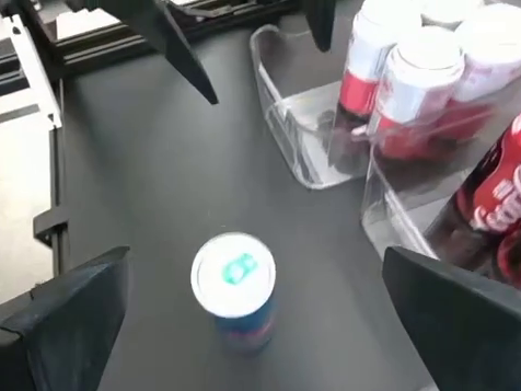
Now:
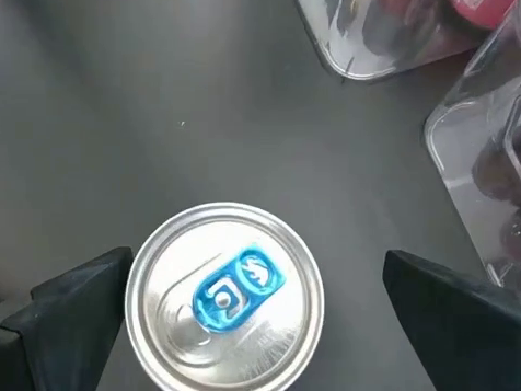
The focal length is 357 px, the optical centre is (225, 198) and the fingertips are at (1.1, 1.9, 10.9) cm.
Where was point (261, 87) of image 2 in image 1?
[258, 194]
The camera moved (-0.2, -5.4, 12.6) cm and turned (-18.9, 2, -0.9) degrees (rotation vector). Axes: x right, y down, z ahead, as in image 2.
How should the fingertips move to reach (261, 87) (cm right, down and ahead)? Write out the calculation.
Same point in image 1: (258, 194)
Lens distortion: small, but there's too little parallax to triangulate reliably
Estimated depth ≈ 25.2 cm
Right of the camera = (x − centre x) × depth / focal length = (261 − 225) × 25.2 / 357 = 2.5 cm
Down from the camera = (y − centre y) × depth / focal length = (87 − 198) × 25.2 / 357 = -7.8 cm
From the fingertips = (right, down, depth) − fingertips = (2.5, -7.8, 25.2) − (1.1, 1.9, 10.9) = (1.4, -9.7, 14.3) cm
Between the fingers? no
